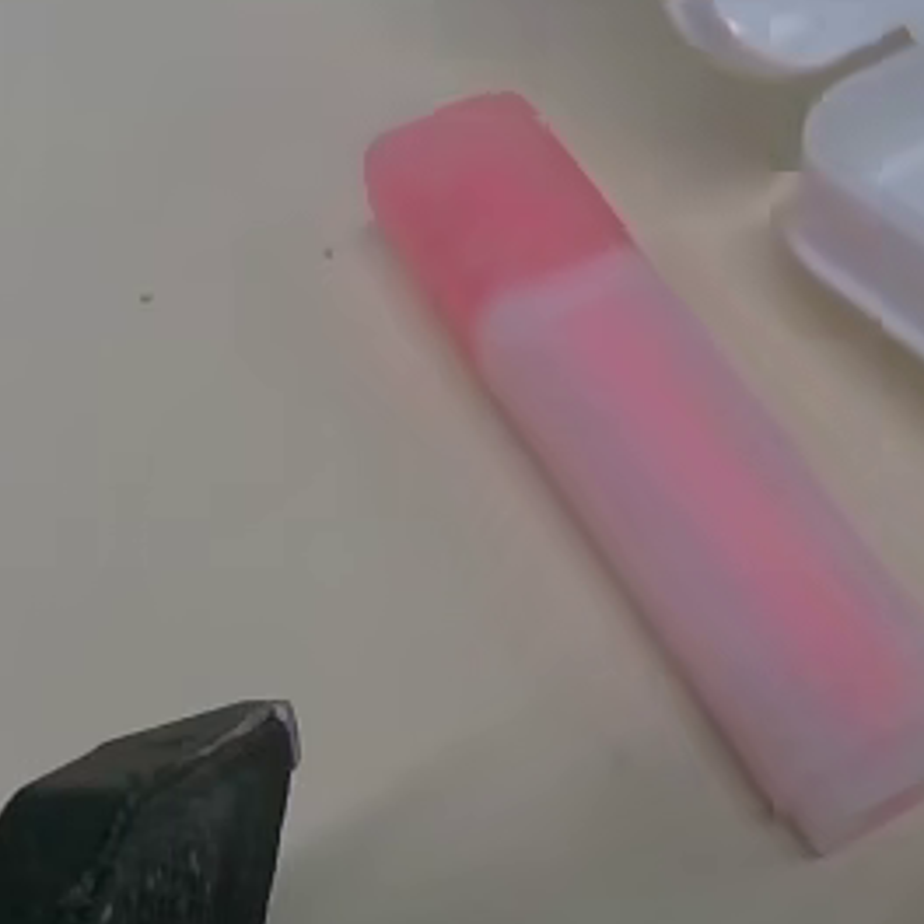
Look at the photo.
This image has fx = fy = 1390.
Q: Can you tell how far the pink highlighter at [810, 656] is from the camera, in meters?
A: about 0.153 m
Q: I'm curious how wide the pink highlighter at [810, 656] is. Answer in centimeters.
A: about 2.6 cm
